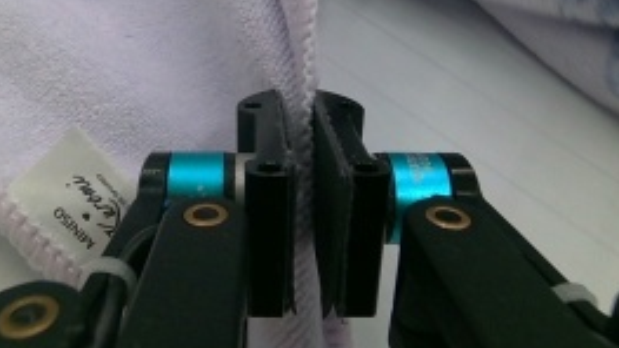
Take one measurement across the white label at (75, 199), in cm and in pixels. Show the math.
Actual span ≈ 1.6 cm
Edges: (45, 230), (110, 165)
Span in pixels = sqrt((110 - 45)^2 + (230 - 165)^2) = 92 px
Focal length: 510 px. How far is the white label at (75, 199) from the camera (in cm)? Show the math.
Distance = focal length * actual span / span in pixels = 510 * 1.6 / 92 = 8.9 cm
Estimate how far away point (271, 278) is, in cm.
8.0
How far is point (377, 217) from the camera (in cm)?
7.6
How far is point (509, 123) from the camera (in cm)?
13.8
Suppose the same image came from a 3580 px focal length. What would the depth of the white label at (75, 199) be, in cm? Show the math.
Distance = focal length * actual span / span in pixels = 3580 * 1.6 / 92 = 62.3 cm
